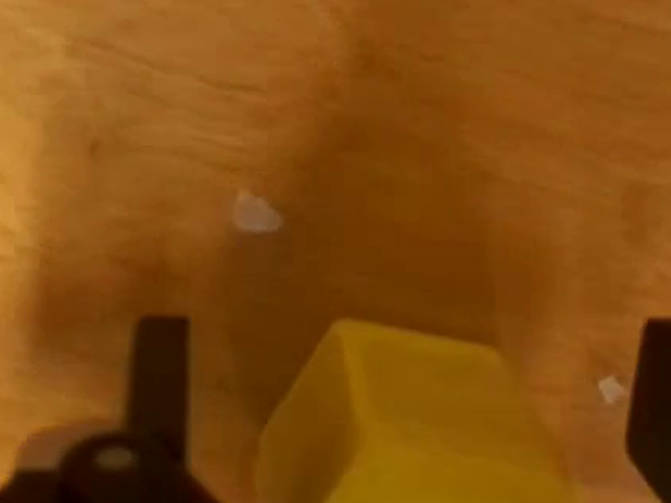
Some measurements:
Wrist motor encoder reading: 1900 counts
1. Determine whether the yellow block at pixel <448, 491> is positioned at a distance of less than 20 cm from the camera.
Yes.
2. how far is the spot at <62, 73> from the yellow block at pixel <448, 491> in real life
8.0 cm.
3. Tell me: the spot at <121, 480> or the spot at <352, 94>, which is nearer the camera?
The spot at <121, 480>.
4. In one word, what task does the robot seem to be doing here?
Grasping
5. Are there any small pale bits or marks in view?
Yes, there are a couple of small pale bits or marks in view.
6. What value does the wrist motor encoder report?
The wrist motor encoder reports 1900 counts.
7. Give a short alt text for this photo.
Yellow block on a wooden surface
